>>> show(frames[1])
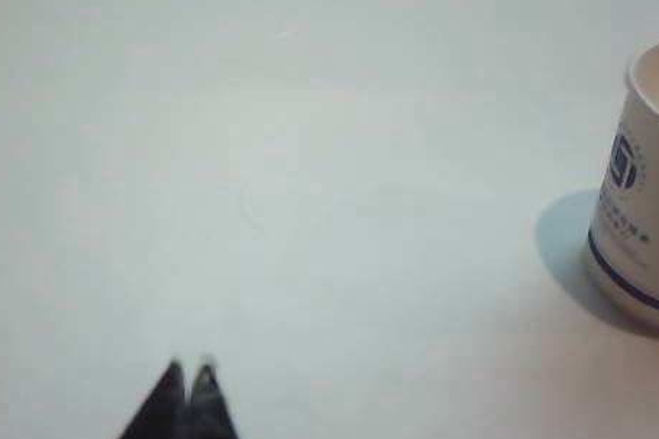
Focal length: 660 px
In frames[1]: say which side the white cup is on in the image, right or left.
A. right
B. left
A
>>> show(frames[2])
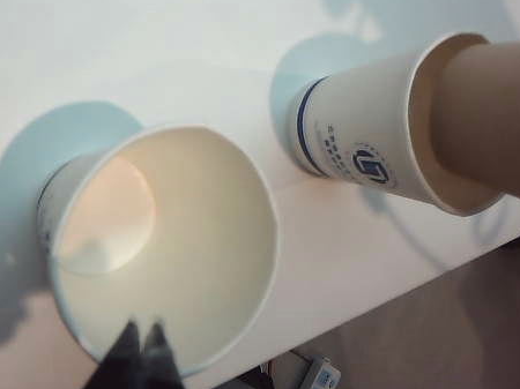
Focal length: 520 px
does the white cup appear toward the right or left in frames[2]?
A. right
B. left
B
